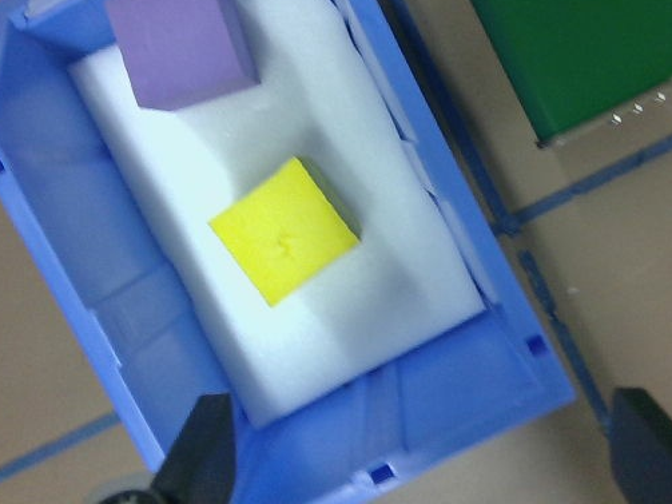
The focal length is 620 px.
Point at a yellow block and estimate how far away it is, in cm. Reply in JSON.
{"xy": [287, 230], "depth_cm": 35.2}
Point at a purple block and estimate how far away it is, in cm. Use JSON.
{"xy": [181, 40], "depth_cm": 34.9}
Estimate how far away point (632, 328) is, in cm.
42.6
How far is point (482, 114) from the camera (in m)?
0.419
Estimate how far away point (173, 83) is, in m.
0.351
